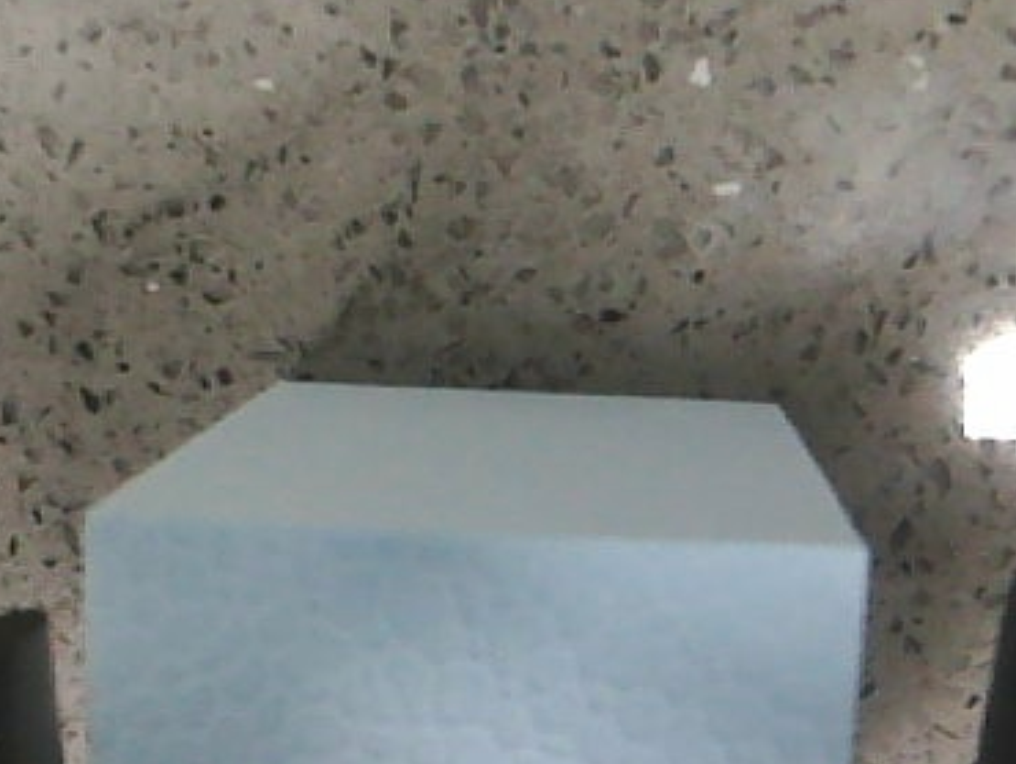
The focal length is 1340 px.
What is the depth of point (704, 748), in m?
0.100
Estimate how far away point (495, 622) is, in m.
0.100
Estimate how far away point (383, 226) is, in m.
0.158
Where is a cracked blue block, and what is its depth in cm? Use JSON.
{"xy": [476, 677], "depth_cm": 10.1}
